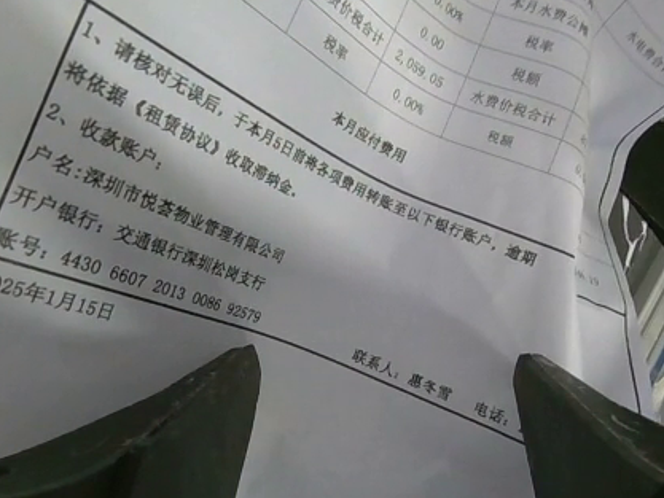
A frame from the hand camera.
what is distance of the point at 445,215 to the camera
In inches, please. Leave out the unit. 6.7
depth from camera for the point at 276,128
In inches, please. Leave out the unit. 5.7
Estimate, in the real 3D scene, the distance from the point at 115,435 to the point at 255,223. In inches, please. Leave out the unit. 2.6
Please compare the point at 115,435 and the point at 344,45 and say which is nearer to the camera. point at 115,435
